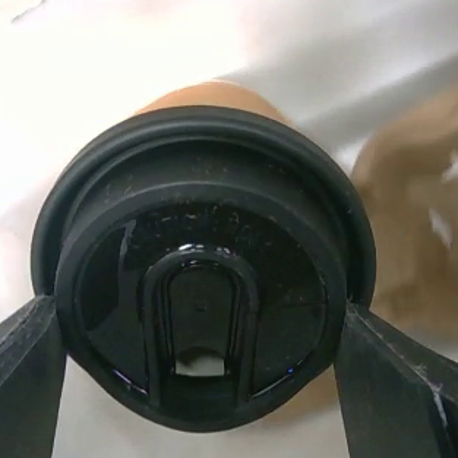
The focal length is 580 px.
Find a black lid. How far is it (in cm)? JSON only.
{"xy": [201, 233], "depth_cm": 12.9}
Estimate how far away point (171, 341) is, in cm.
14.8
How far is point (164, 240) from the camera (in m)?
0.130
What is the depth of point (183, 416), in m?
0.152
